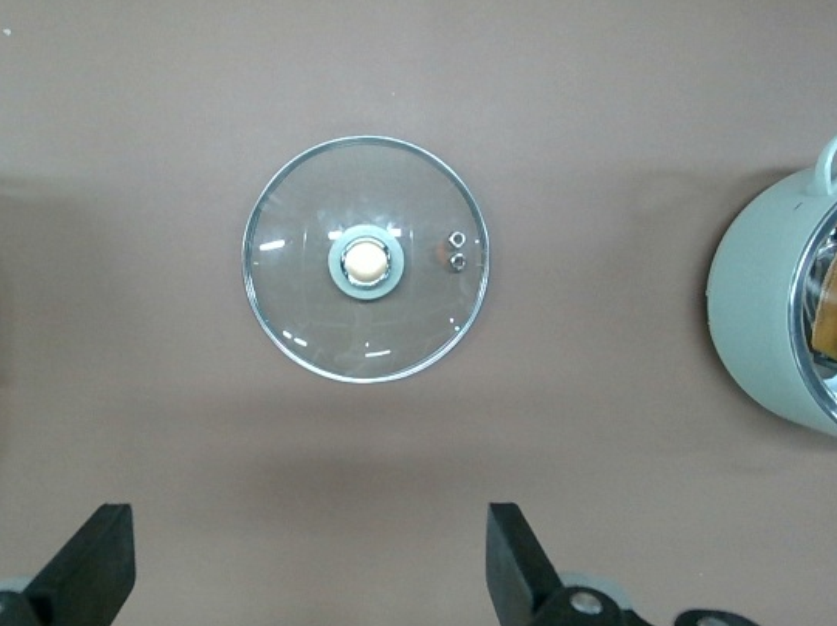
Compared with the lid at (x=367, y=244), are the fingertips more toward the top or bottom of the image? bottom
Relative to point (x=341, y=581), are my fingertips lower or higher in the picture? higher
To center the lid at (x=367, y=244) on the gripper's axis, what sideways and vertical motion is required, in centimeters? right 2.6 cm; up 7.0 cm
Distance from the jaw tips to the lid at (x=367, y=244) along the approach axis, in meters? about 0.387 m
